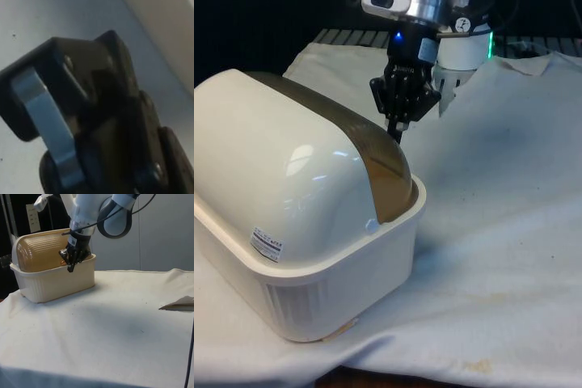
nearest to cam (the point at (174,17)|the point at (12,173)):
The point at (174,17)
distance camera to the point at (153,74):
41.7cm
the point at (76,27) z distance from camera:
38.3cm
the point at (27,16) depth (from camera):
36.7cm
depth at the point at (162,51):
40.4cm
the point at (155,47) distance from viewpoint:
41.2cm
